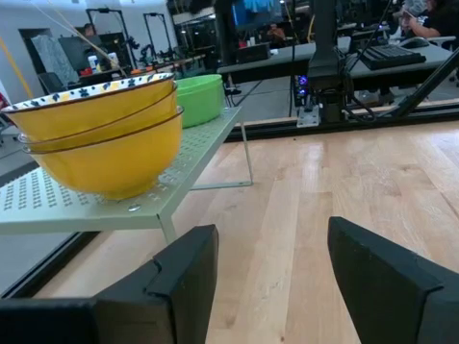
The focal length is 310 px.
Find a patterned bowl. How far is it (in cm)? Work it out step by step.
Location: (68, 112)
Edges: (17, 125), (172, 86)
Apparent size = √((172 − 17)² + (125 − 86)²) = 160 px
Physical size ≈ 10.0 cm
Distance = focal length × physical size / apparent size = 310 × 10.0 / 160 = 19.4 cm
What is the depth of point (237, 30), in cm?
112.1
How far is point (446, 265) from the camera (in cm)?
30.2
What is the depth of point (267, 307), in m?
0.297
